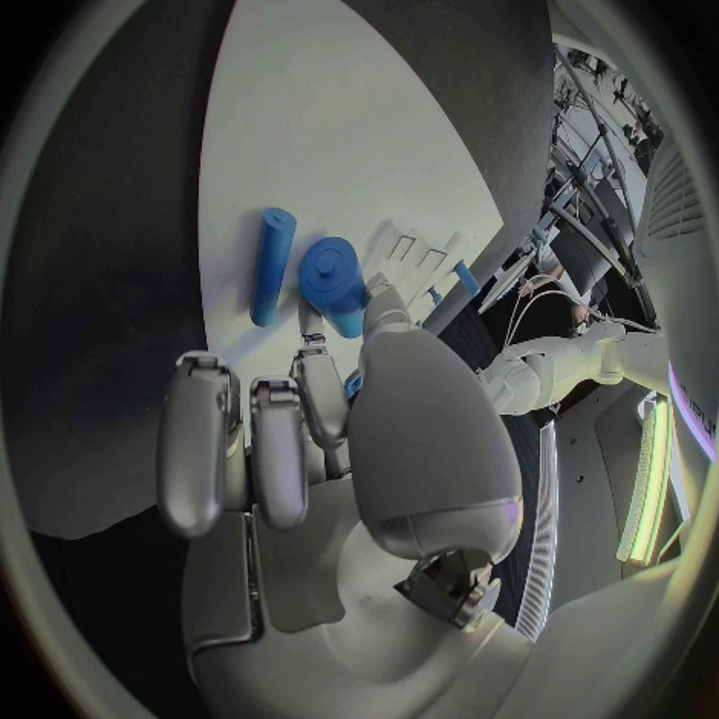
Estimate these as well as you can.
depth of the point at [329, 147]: 68 millimeters.
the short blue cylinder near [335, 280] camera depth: 101 millimeters.
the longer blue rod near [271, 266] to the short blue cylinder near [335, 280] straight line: 33 millimeters.
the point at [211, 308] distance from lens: 89 millimeters.
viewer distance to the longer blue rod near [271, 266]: 80 millimeters.
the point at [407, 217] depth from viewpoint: 134 millimeters.
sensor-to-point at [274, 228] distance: 68 millimeters.
